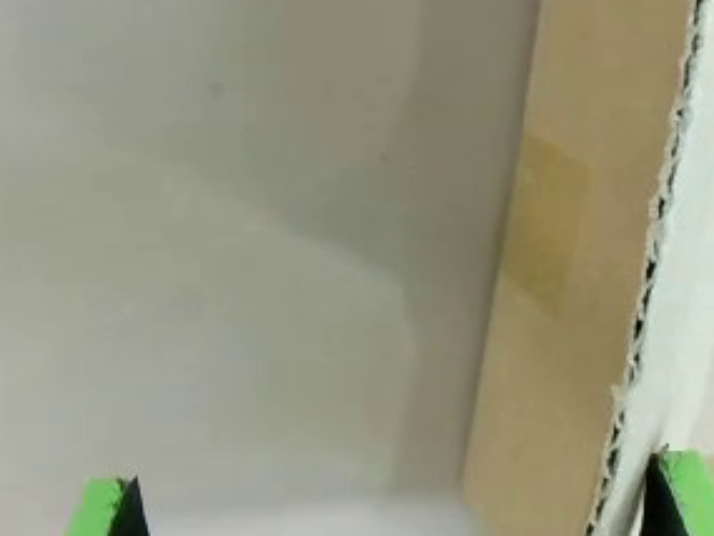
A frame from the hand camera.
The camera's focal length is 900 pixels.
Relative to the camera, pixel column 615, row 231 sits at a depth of 0.24 m.
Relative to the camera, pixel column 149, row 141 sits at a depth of 0.25 m.
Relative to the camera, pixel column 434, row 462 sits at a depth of 0.33 m.
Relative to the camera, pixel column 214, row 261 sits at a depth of 0.27 m.
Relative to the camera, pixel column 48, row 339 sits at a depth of 0.26 m.
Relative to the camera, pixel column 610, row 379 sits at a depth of 0.24 m.
